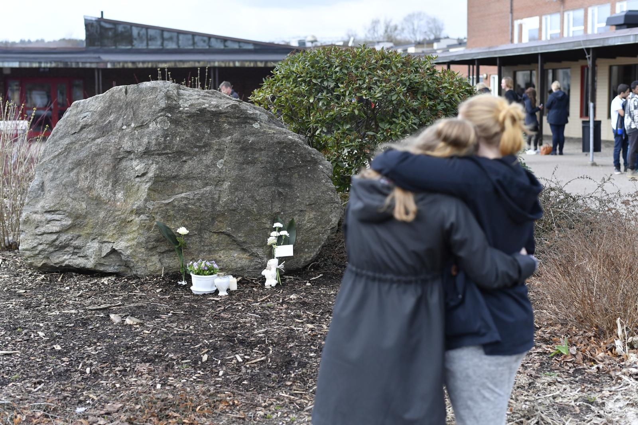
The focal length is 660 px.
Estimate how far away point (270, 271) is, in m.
5.414
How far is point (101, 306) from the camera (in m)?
4.979
